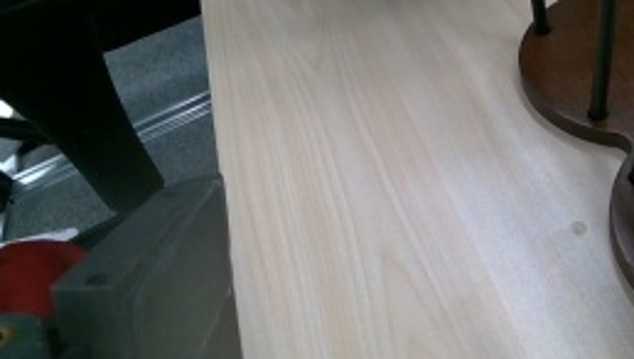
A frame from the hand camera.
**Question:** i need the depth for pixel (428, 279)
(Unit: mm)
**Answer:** around 222 mm

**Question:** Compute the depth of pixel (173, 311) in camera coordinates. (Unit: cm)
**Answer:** around 8 cm

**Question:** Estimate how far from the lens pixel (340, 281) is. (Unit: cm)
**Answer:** around 24 cm

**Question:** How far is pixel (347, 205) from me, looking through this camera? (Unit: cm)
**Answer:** around 26 cm

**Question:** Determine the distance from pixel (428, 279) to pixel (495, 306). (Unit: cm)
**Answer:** around 3 cm

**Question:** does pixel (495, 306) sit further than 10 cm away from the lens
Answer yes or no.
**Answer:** yes

